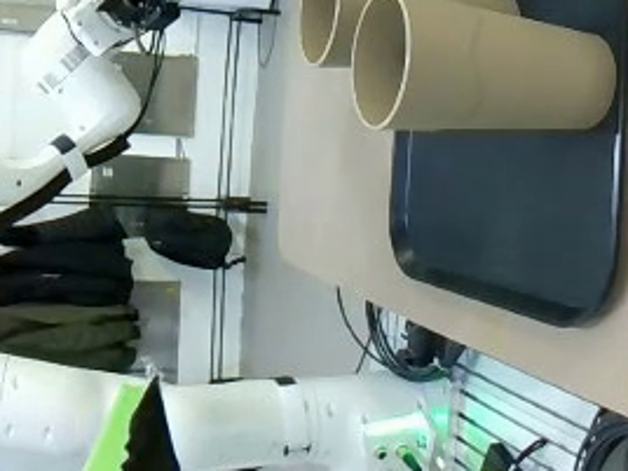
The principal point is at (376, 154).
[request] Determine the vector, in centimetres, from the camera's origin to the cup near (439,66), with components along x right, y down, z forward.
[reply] (3.5, -5.7, 47.9)
